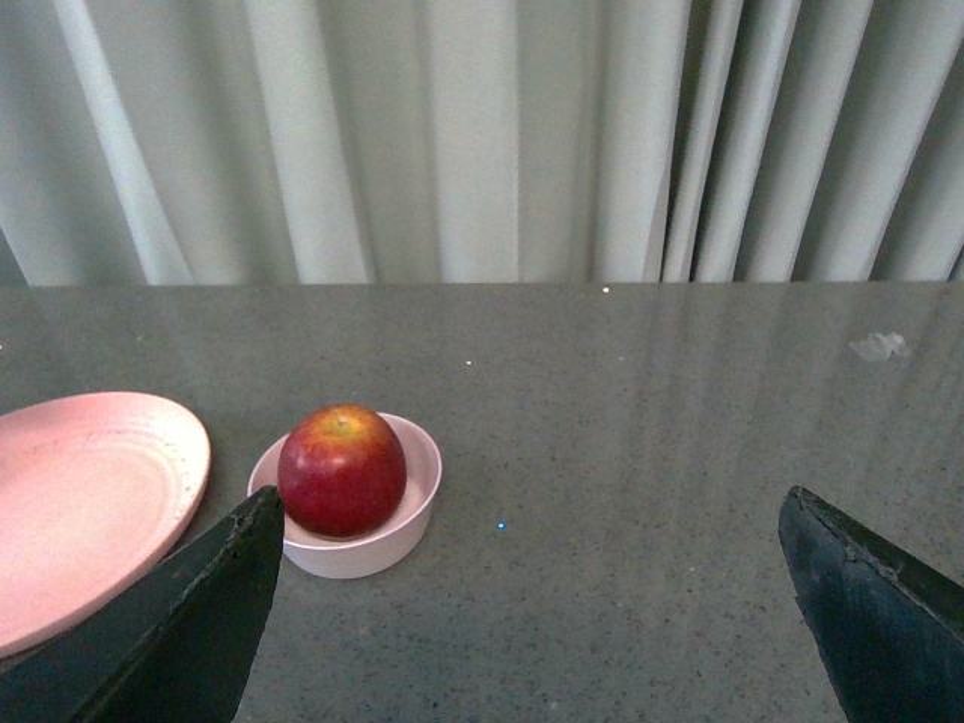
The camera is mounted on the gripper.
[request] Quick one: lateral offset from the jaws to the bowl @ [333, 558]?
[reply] left 9.4 cm
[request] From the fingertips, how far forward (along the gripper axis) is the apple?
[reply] about 18.9 cm
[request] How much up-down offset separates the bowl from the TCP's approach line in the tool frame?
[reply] down 19.7 cm
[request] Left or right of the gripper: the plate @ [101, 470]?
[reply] left
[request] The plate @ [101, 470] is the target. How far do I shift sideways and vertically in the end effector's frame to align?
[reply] left 29.0 cm, down 21.5 cm
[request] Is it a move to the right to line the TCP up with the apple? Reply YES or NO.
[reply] NO
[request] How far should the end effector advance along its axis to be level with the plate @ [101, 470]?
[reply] about 26.5 cm
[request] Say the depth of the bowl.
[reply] about 34.4 cm
